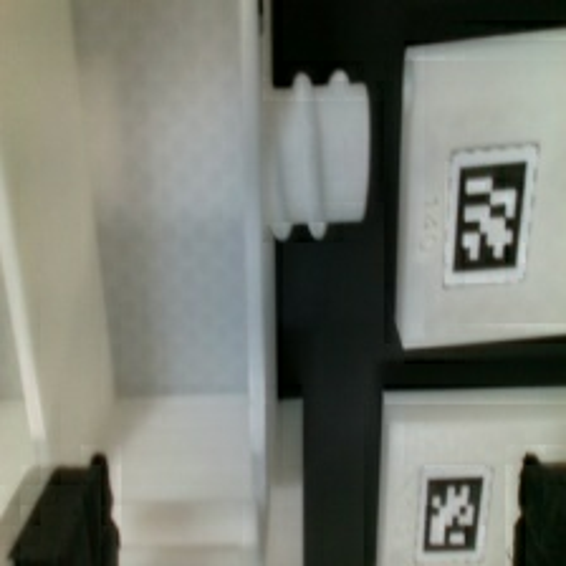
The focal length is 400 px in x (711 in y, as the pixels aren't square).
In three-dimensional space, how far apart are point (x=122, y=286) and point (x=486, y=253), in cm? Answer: Around 12 cm.
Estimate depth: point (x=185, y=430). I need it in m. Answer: Around 0.14 m.
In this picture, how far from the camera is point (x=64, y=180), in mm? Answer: Around 120 mm.
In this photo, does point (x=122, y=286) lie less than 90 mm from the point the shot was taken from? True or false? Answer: False.
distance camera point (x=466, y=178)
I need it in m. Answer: Around 0.12 m.
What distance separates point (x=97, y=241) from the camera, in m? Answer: Around 0.14 m.
